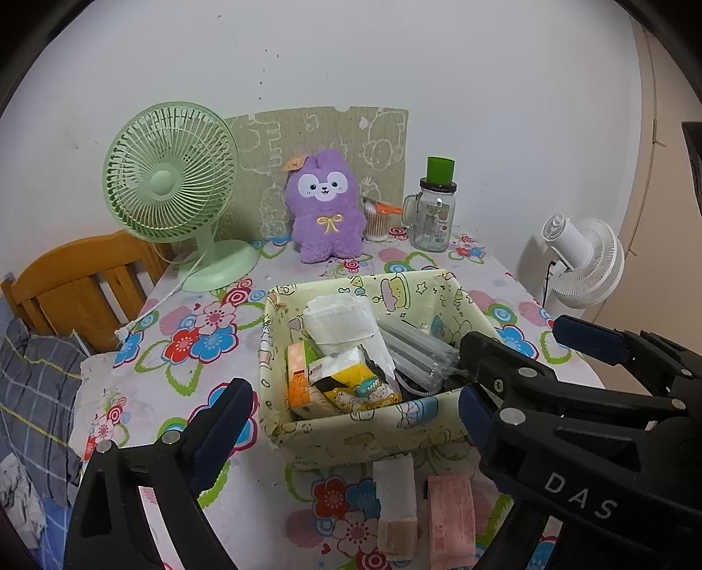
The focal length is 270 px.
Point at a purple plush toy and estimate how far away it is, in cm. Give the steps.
Position in the image: (320, 193)
Edge pixels: (292, 213), (357, 200)
Size in pixels = sqrt((357 - 292)^2 + (213 - 200)^2) = 66 px
Real size ≈ 11.9 cm
Depth = focal length * real size / size in pixels = 270 * 11.9 / 66 = 48.7 cm
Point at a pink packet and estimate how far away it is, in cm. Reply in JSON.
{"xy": [452, 513], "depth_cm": 16.5}
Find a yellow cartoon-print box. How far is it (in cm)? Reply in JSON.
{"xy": [432, 301], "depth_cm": 30.1}
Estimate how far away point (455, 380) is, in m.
0.22
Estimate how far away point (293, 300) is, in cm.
26.5
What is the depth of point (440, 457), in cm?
21.7
